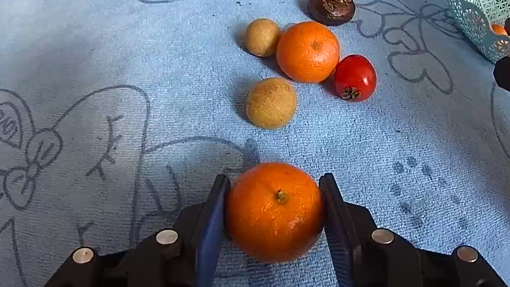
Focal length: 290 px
Checking the red tomato at [354, 72] against the dark brown fruit at [330, 6], the one with less depth is the red tomato.
The red tomato at [354, 72] is approximately 2.6 centimetres in width.
